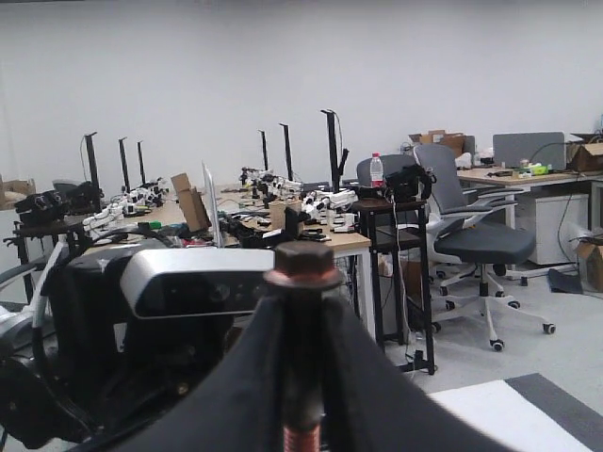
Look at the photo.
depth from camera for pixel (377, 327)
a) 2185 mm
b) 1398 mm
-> a) 2185 mm
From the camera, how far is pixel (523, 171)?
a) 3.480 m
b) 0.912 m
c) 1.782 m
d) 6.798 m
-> a) 3.480 m
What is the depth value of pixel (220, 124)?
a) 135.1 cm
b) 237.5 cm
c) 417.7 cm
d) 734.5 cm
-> c) 417.7 cm
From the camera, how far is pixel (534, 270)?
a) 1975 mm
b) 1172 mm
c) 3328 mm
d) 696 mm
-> c) 3328 mm
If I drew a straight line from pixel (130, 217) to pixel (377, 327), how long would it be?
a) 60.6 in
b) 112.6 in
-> a) 60.6 in
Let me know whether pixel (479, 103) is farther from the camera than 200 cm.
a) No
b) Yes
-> b) Yes
